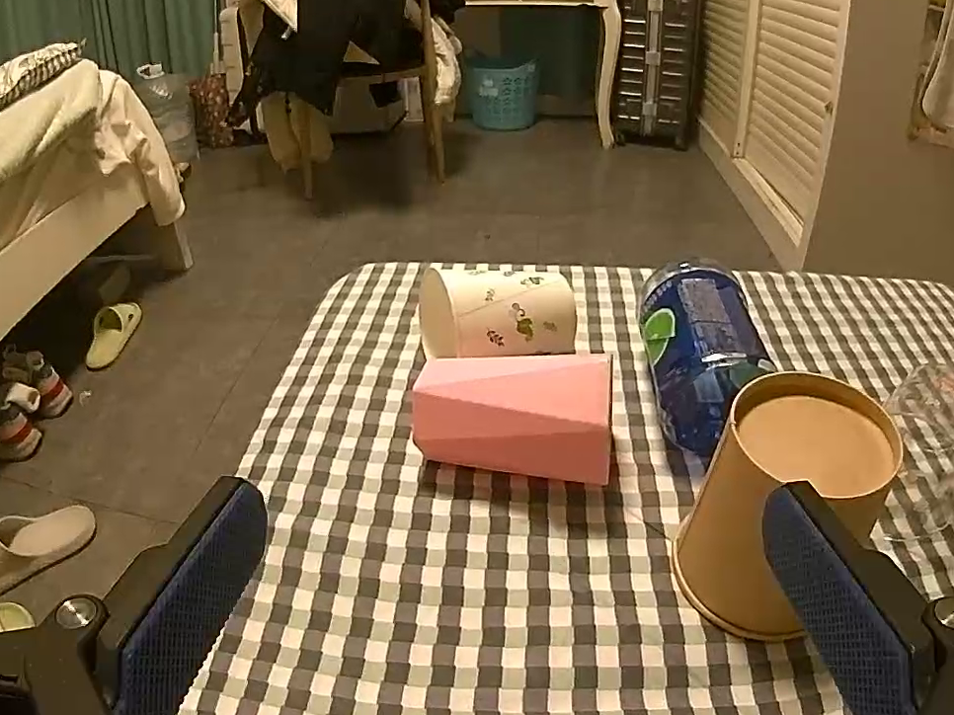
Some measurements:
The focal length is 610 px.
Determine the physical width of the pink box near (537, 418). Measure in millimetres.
I'd say 54 millimetres.
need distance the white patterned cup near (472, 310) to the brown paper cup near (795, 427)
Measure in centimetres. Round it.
I get 18 centimetres.
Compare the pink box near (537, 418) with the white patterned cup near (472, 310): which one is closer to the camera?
Going with the pink box.
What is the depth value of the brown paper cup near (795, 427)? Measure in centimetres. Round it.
About 22 centimetres from the camera.
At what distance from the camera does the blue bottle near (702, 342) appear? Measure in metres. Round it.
It's roughly 0.30 metres from the lens.
